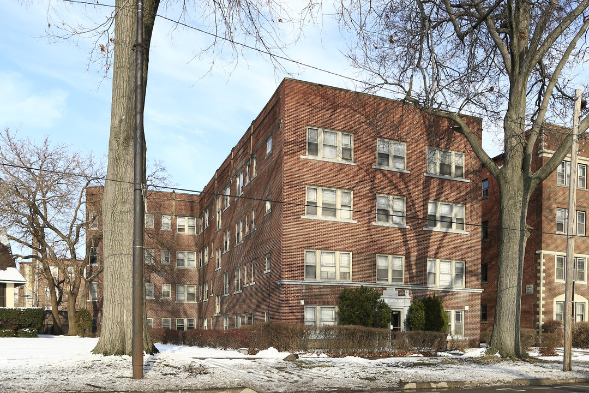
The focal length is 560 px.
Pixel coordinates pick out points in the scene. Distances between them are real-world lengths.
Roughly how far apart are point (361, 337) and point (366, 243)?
322 inches

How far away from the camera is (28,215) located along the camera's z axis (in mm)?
38031

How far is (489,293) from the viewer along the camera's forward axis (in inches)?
1599

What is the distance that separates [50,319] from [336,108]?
32391 mm

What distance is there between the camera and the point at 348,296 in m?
28.5

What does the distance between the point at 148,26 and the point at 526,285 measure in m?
31.8

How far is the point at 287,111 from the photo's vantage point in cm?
2956

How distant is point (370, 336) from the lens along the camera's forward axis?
2320cm

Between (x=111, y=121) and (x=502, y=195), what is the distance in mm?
14937

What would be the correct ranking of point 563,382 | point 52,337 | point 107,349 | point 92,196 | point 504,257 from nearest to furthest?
1. point 107,349
2. point 563,382
3. point 504,257
4. point 52,337
5. point 92,196

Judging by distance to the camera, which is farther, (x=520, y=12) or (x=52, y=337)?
(x=52, y=337)

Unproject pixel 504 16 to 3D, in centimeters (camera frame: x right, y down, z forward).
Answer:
(840, -718, 2255)

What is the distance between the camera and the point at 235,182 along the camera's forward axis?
4091 cm

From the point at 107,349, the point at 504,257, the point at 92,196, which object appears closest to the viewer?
the point at 107,349

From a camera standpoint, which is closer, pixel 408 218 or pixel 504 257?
pixel 504 257

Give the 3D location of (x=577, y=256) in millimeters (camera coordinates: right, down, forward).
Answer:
(18742, 3950, 37344)

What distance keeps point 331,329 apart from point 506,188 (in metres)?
8.82

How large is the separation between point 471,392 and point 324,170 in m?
17.8

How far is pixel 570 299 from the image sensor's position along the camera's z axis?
18.3 metres

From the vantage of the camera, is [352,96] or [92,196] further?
[92,196]

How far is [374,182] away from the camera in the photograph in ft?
103

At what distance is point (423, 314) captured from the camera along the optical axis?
30062mm

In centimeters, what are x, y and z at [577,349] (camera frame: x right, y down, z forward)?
(1580, 850, 3148)
